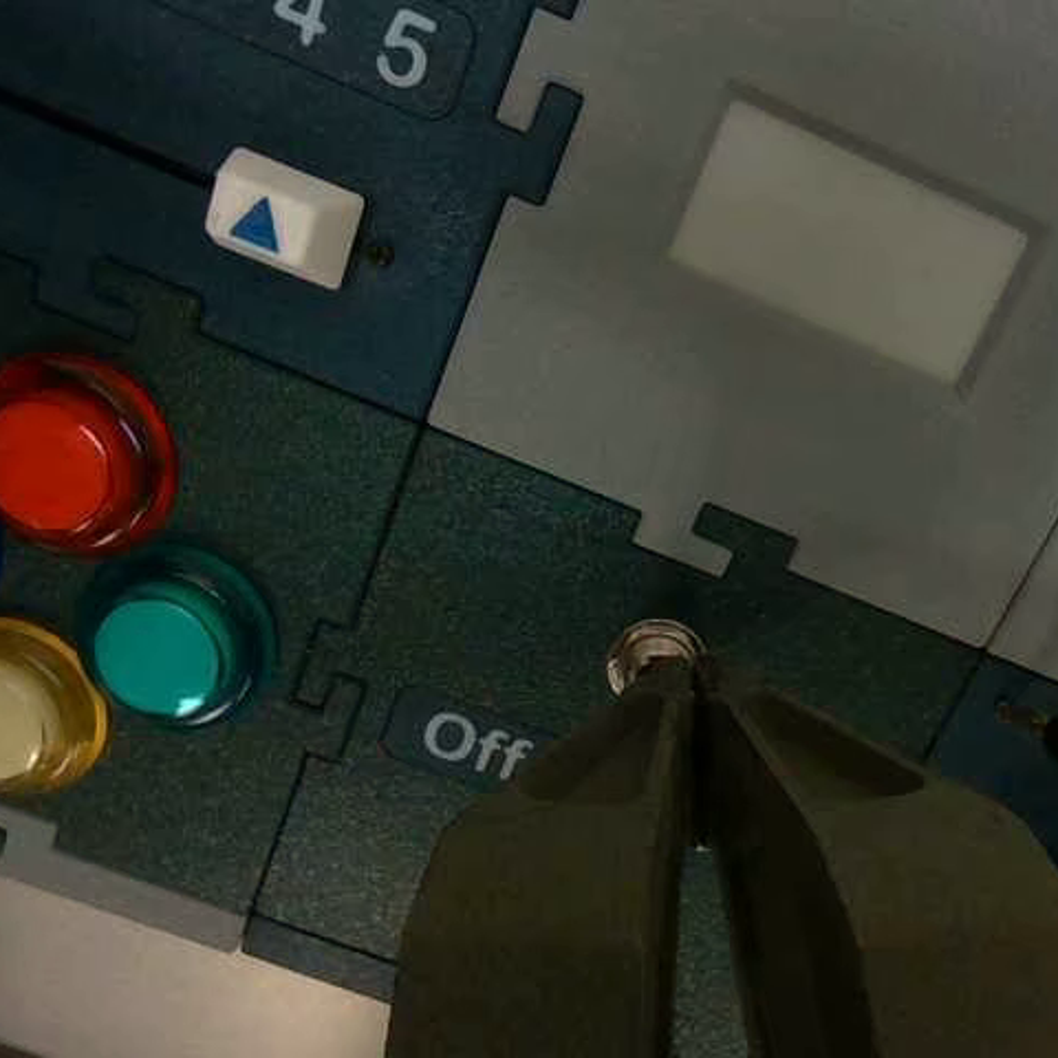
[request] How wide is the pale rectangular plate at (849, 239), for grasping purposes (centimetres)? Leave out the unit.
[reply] 2.5
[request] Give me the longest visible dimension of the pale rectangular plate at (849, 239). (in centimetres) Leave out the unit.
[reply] 5.0
